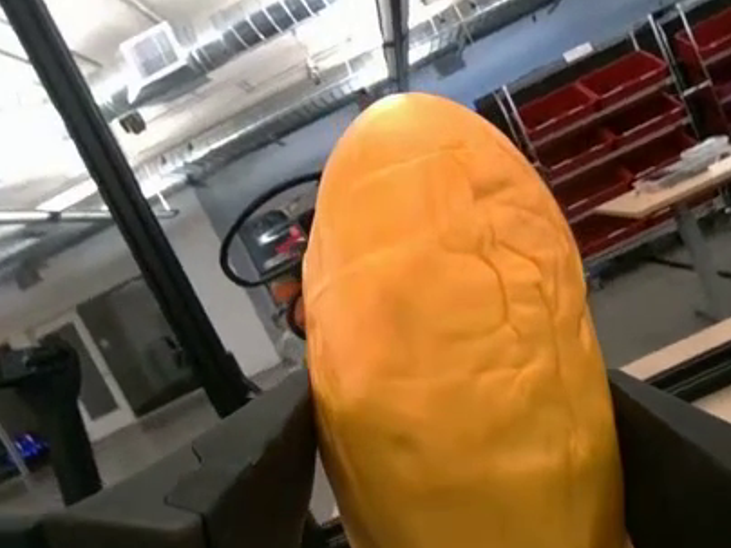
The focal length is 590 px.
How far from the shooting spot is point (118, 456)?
5.06m

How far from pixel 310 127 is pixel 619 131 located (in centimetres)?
247.2

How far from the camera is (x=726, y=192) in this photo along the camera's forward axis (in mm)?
4289

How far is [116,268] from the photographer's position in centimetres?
495.0

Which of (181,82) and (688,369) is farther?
(181,82)

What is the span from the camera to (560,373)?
0.08 metres

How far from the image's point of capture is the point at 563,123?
4.22m

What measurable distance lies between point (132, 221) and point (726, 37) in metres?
4.86

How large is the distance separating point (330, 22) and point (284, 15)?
0.70m

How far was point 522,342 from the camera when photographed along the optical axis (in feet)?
0.28

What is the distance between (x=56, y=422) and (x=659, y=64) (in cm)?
462.5

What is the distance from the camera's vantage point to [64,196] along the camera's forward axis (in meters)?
4.99

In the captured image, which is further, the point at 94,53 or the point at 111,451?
the point at 111,451

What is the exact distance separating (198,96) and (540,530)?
5.22m

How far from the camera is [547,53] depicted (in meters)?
4.57

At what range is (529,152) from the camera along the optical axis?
4292 millimetres

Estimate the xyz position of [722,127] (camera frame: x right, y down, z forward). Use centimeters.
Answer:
(264.1, -108.4, 417.8)

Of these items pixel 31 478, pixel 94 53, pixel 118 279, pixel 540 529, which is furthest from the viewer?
pixel 118 279

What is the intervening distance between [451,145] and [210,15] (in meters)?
4.52

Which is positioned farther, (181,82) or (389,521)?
(181,82)

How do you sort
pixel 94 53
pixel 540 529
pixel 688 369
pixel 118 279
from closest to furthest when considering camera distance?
pixel 540 529 < pixel 688 369 < pixel 94 53 < pixel 118 279

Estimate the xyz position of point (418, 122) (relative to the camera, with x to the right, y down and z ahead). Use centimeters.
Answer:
(0.9, -2.6, 10.0)

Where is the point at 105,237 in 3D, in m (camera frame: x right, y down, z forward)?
(-2.145, -0.297, 4.957)
